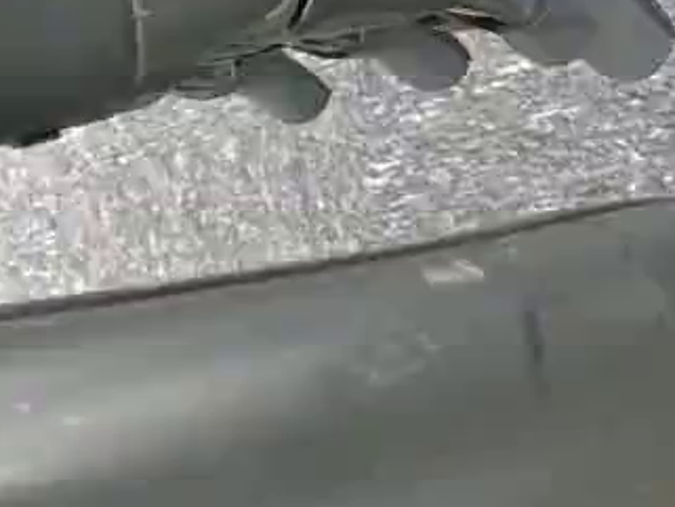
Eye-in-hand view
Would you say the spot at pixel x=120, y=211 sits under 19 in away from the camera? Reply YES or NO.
NO.
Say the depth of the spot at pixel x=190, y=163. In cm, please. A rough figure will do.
Around 92 cm.
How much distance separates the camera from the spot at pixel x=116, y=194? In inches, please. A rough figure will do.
Estimated at 39 in.
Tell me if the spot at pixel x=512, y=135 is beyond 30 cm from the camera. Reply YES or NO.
YES.
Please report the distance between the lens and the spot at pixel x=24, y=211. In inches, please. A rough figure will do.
That's 44 in.
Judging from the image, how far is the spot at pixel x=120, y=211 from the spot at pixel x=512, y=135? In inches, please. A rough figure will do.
Somewhere around 19 in.
